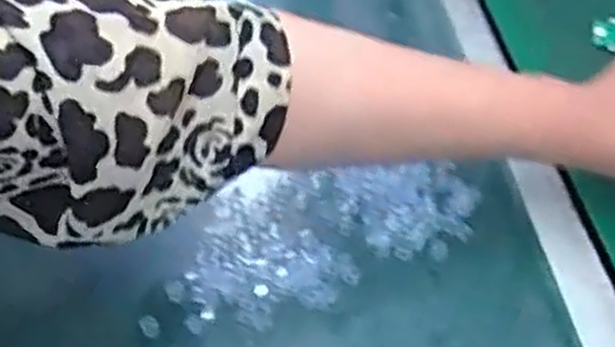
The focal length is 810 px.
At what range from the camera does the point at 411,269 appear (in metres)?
0.468

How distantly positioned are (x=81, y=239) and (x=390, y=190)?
20.0cm

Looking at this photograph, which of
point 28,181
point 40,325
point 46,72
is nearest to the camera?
point 46,72

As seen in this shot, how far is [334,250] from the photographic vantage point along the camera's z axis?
47.5cm

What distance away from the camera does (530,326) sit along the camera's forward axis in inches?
17.28

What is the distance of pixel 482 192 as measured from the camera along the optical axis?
0.493 m

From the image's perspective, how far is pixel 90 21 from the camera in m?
0.326

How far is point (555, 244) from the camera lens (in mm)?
475

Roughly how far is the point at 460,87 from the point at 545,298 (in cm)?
12.8

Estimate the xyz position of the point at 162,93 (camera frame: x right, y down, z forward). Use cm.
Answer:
(-6.1, -3.4, 34.7)

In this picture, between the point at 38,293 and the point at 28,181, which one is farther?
the point at 38,293

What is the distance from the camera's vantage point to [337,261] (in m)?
0.469

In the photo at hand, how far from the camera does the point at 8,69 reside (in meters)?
0.298

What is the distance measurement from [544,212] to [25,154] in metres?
0.312

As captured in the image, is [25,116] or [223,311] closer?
[25,116]

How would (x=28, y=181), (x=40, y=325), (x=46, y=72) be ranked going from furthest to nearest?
(x=40, y=325), (x=28, y=181), (x=46, y=72)

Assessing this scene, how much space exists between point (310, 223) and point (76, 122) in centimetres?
20.0

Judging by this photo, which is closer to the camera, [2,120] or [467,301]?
[2,120]

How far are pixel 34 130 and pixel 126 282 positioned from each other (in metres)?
0.159

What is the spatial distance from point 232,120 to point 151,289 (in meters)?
0.131

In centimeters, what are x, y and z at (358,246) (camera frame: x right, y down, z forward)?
(3.0, 4.3, 47.8)

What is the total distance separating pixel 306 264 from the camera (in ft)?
1.530

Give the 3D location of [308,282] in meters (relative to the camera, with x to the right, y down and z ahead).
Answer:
(0.000, 0.061, 0.459)
